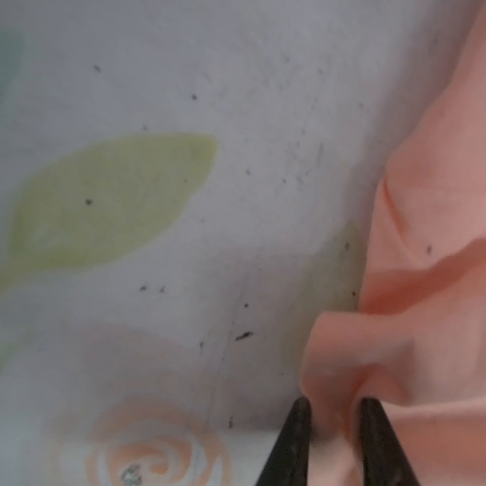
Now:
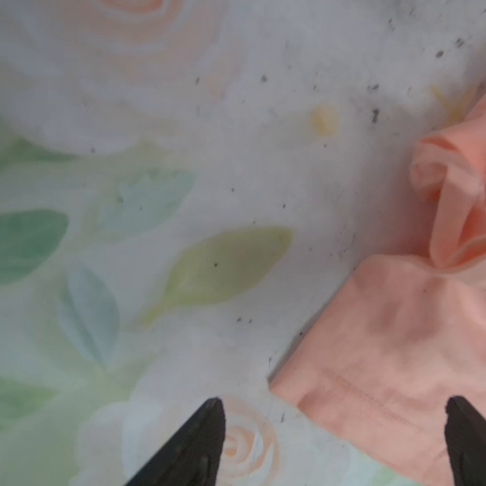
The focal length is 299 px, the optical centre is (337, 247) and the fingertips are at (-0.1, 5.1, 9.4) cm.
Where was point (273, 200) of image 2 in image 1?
[175, 88]
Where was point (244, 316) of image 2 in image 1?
[152, 283]
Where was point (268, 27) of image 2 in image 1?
out of view
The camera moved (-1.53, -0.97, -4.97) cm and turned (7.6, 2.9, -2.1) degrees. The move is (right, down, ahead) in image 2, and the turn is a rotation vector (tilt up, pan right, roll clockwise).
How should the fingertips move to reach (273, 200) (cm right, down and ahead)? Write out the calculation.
Match in image 1: (175, 88)
Lens distortion: small
With the camera's turn undone = (175, 88) rotated by (-7.6, -2.9, 2.1) degrees = (171, 126)
Disparity in x = 171 - 273 = -102 px
Pixels from centre = 171 - 337 = -166 px
Depth = (focal length * move right - pixels from centre * move ahead) / disparity = (299 * (-1.53) - (-166) * (-4.97)) / (-102) = (-457.47 - 825.02) / (-102) = -1282.49 / (-102) = 12.6 cm
Right of the camera ≈ -2.7 cm
Down from the camera ≈ -1.8 cm
Offset = (right, down, depth) - fingertips = (-2.7, -1.8, 12.6) - (-0.1, 5.1, 9.4) = (-2.6, -6.9, 3.2) cm
Is that point where the fingertips would close? no
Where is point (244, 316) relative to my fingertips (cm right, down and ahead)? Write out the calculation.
Match in image 1: (152, 283)
Lens distortion: small
With the camera's turn undone = (152, 283) rotated by (-7.6, -2.9, 2.1) degrees = (123, 319)
Disparity in x = 123 - 244 = -121 px
Pixels from centre = 123 - 337 = -214 px
Depth = (focal length * move right - pixels from centre * move ahead) / disparity = (299 * (-1.53) - (-214) * (-4.97)) / (-121) = (-457.47 - 1063.58) / (-121) = -1521.05 / (-121) = 12.6 cm
Right of the camera ≈ -3.9 cm
Down from the camera ≈ 2.7 cm
Offset = (right, down, depth) - fingertips = (-3.9, 2.7, 12.6) - (-0.1, 5.1, 9.4) = (-3.8, -2.4, 3.2) cm
Is that point where the fingertips would close? no
